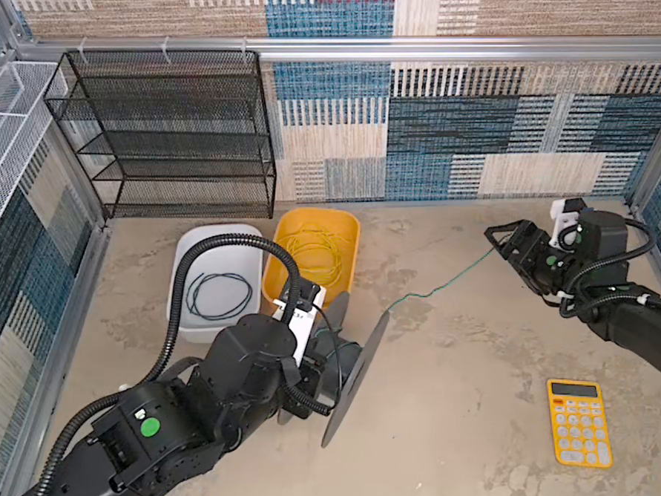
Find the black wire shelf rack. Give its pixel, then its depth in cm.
(164, 134), 112.3 cm
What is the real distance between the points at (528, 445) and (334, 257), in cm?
49.2
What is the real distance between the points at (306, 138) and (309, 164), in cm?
6.6
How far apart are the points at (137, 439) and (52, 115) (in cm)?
66.0
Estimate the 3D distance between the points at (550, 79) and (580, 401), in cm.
59.2
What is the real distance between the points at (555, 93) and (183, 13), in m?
0.697
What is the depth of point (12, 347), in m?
0.940
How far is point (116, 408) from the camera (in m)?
0.461
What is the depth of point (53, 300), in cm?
108.5
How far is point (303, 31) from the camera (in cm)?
96.9
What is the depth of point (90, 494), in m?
0.423
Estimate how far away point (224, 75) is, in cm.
102.7
